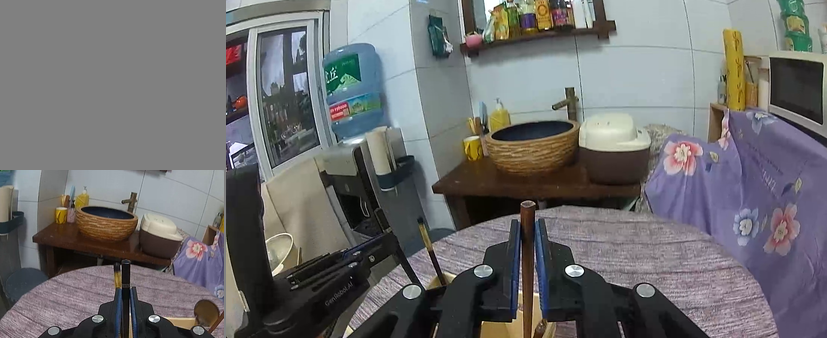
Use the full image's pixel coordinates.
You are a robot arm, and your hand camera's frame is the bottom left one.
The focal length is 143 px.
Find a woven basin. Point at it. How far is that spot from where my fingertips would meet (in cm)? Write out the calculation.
Where the fingertips would meet: at (125, 292), depth: about 13.1 cm
Woven basin: at (106, 223), depth: about 69.1 cm
Ahead = object depth - fingertip depth = 69.1 - 13.1 = 56.0 cm
Right of the fingertips: about -9.5 cm
Down from the fingertips: about -18.9 cm
Straight-line distance = sqrt(ahead^2 + right^2 + down^2) = sqrt(56.0^2 + (-9.5)^2 + (-18.9)^2) = 59.9 cm
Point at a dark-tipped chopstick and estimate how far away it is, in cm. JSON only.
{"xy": [117, 273], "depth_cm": 17.1}
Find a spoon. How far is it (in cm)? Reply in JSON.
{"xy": [206, 311], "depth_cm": 17.1}
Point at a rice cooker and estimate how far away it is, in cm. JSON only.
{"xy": [159, 236], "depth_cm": 66.7}
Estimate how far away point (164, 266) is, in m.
0.79
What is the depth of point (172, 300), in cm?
45.3
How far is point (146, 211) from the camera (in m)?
1.10
